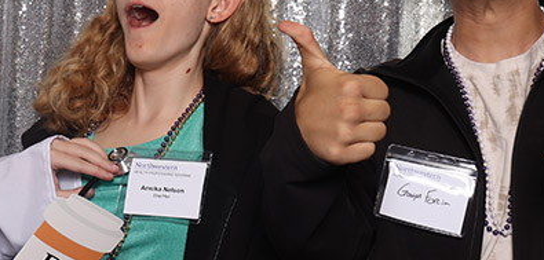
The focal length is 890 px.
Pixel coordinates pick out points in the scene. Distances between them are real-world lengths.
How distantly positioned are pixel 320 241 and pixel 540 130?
39 centimetres

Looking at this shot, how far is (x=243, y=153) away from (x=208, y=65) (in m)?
0.25

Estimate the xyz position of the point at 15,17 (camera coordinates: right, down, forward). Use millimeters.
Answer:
(-603, -266, 2048)

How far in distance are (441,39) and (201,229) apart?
1.84 ft

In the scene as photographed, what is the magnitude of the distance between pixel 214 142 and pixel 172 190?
0.47ft

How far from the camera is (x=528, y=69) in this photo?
5.23ft

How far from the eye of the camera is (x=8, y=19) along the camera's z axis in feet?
6.69

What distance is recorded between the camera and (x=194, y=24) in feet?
5.80

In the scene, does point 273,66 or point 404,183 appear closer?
point 404,183

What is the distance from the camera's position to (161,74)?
1.79m

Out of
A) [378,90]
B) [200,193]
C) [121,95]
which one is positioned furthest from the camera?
[121,95]

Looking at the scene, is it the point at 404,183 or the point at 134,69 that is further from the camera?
the point at 134,69

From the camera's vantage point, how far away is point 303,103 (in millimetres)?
1364

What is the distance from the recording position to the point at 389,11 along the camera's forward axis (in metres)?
2.08

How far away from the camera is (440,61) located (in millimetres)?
1625

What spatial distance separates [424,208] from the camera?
1.50 m

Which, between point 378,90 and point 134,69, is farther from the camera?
point 134,69

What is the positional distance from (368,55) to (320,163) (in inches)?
31.1

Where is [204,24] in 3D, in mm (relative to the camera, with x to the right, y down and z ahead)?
(-137, -216, 1812)

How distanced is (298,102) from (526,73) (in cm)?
45

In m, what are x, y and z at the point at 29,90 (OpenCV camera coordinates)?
(-0.57, -0.09, 2.06)

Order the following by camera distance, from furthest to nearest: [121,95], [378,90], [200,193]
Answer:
[121,95]
[200,193]
[378,90]

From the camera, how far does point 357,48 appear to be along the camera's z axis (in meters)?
2.09
